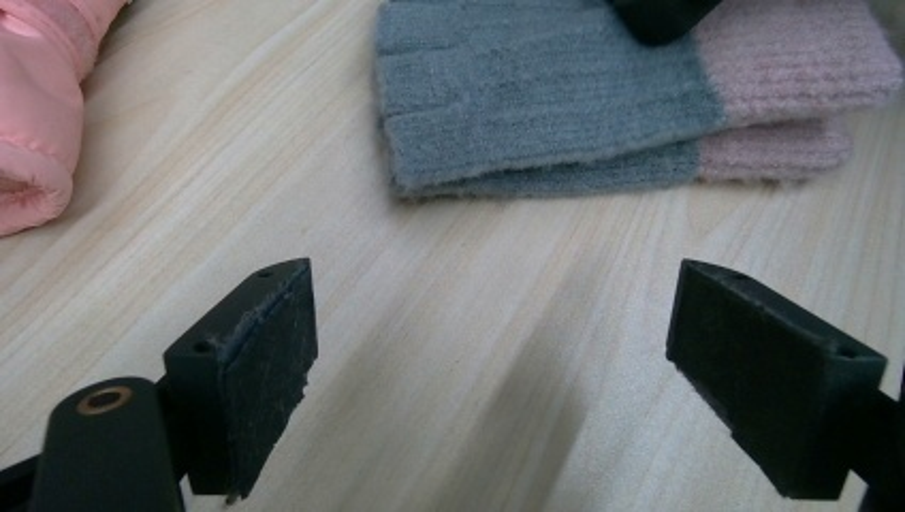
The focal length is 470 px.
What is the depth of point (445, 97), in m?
0.141
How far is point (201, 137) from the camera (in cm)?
14.5
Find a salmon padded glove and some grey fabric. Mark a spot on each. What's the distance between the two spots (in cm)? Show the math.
Salmon padded glove: pixel (52, 28), depth ~ 12.2 cm
Grey fabric: pixel (538, 109), depth ~ 14.1 cm
Offset across the image ~ 13.3 cm
Depth offset = 14.1 - 12.2 = 1.9 cm
Total distance = sqrt(offset across the image**2 + depth offset**2) = sqrt(13.3**2 + 1.9**2) = 13.4 cm
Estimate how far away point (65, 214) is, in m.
0.130
